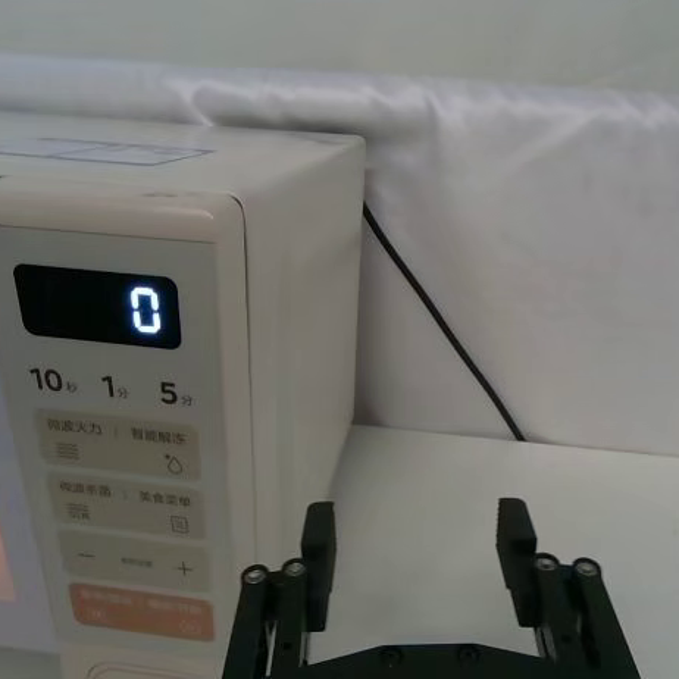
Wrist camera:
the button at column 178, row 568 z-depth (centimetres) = 21.8
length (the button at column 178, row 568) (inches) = 2.3
